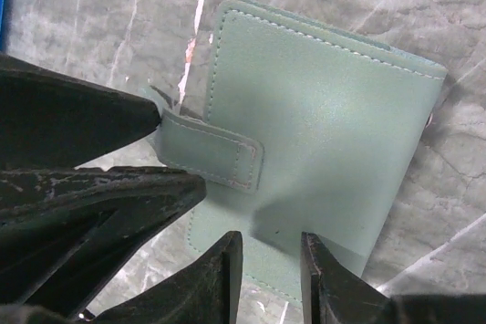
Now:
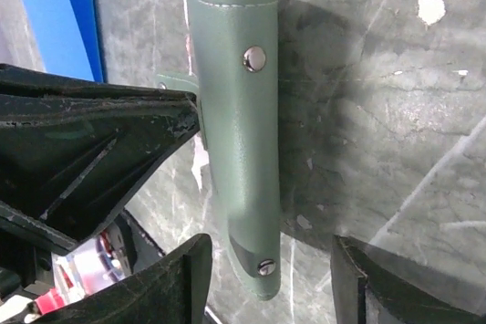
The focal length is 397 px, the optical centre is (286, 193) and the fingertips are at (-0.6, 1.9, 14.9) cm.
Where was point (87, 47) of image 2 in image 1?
out of view
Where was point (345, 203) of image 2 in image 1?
[384, 233]
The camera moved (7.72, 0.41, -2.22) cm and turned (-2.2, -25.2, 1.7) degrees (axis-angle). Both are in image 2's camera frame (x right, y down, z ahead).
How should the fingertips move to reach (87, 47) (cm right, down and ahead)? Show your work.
Match in image 1: out of view, so can't triangulate
Depth: about 26.4 cm
Right of the camera: about -13.4 cm
Down from the camera: about -9.8 cm
Offset = (right, down, depth) - fingertips = (-13.4, -9.8, 26.4) - (-0.6, 1.9, 14.9) = (-12.8, -11.7, 11.5) cm
Would closing now pinch that exact spot? no
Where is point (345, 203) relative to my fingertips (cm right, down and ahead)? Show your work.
Match in image 1: (384, 233)
Lens distortion: small
Corrected for the turn = (384, 233) rotated by (2.2, 25.2, -1.7) degrees = (609, 219)
Shift in x = 609 - 345 = 264 px
Pixels from centre = 609 - 286 = 323 px
Depth = (focal length * move right - pixels from centre * move ahead) / shift = (397 * 7.72 - 323 * (-2.22)) / 264 = (3064.84 - (-717.06)) / 264 = 3781.9 / 264 = 14.3 cm
Right of the camera = (x - centre x) * depth / focal length = (345 - 286) * 14.3 / 397 = 2.1 cm
Down from the camera = (y - centre y) * depth / focal length = (203 - 193) * 14.3 / 397 = 0.4 cm
Offset = (right, down, depth) - fingertips = (2.1, 0.4, 14.3) - (-0.6, 1.9, 14.9) = (2.7, -1.5, -0.6) cm
Would closing now pinch that exact spot? maybe
